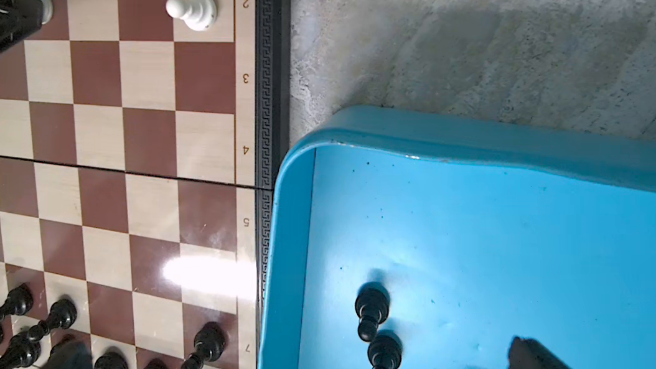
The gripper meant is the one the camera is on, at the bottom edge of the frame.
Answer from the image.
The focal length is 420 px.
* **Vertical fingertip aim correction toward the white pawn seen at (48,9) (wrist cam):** Up
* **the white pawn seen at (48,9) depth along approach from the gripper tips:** 157 millimetres
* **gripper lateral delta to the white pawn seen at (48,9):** Left by 126 millimetres
